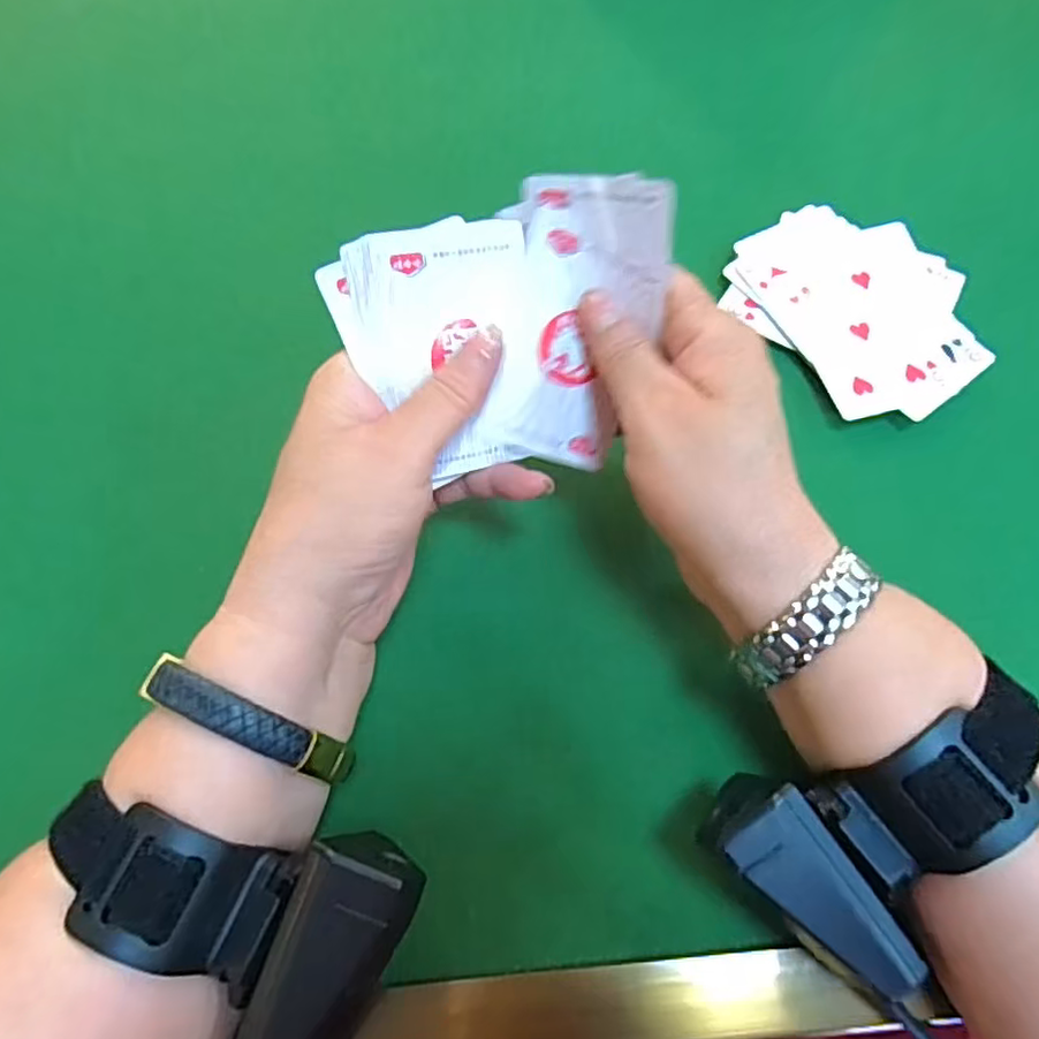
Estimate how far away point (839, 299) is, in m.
0.343
